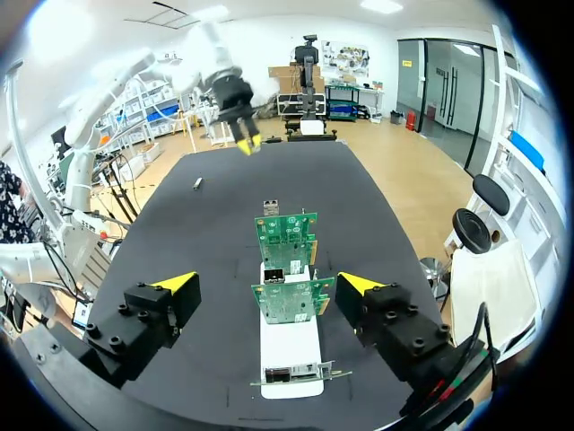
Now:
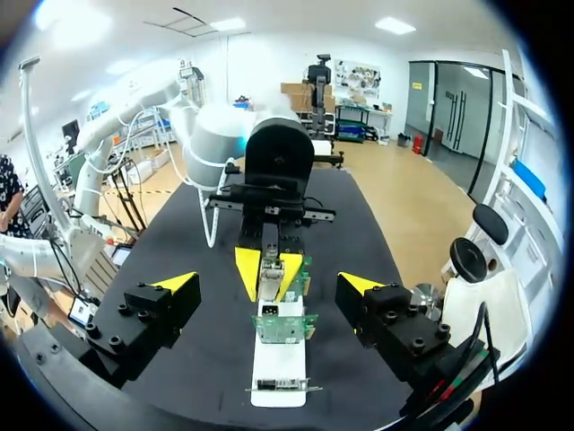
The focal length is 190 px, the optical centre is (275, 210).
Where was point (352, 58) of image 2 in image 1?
[339, 39]
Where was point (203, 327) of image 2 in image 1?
[201, 313]
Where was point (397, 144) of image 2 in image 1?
[390, 121]
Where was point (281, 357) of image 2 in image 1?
[290, 340]
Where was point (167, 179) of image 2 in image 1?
[160, 171]
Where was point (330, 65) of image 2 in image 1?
[317, 46]
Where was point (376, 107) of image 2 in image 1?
[366, 85]
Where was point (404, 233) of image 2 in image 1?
[404, 208]
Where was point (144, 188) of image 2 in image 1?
[138, 183]
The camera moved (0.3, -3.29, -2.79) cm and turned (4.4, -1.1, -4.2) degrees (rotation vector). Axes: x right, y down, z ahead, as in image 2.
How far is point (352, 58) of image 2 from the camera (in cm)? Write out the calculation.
Same point in image 1: (339, 39)
Lens distortion: too large to triangulate
Depth ≈ 267.0 cm
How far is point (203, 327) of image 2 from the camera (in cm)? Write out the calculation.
Same point in image 1: (201, 313)
Lens distortion: too large to triangulate
Depth ≈ 27.1 cm
